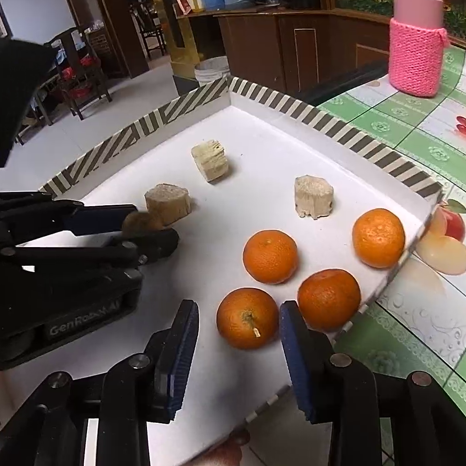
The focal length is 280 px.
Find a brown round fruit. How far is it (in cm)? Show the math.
Pixel: (248, 321)
Opposite edges: (247, 287), (247, 349)
Apparent size = 349 − 287 = 62 px
Actual size ≈ 2.9 cm
Depth = focal length × actual size ÷ apparent size = 280 × 2.9 ÷ 62 = 13.1 cm
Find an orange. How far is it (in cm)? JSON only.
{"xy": [379, 240], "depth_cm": 13.7}
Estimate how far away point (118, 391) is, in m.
0.062
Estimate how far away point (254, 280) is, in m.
0.161
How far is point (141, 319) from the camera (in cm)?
15.6
